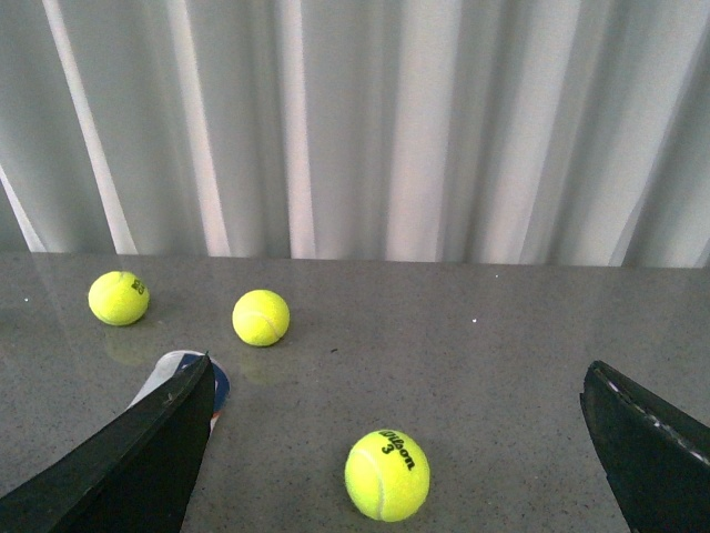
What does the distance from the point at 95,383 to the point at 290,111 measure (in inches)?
16.56

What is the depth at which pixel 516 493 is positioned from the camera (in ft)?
1.23

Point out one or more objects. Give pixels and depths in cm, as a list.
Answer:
- yellow-green ball (385, 474): 32.6 cm

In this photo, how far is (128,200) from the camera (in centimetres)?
69.6

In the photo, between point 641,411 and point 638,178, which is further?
point 638,178

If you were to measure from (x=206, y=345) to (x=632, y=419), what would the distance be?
0.51 meters

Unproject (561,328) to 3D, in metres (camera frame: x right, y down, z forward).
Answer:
(0.272, 0.074, 0.580)

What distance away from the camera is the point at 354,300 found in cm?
62.7

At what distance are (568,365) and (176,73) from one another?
24.81 inches

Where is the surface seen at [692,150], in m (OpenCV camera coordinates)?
(0.498, -0.179, 0.646)

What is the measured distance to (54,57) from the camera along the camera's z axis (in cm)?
59.2

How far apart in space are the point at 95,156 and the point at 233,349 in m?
0.37

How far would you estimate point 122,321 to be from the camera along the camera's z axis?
55.2 centimetres

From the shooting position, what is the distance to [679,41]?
1.822 ft

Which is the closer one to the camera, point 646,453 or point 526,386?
point 646,453

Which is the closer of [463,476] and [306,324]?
[463,476]

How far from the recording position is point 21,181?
0.67m

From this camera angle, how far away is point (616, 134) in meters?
0.64
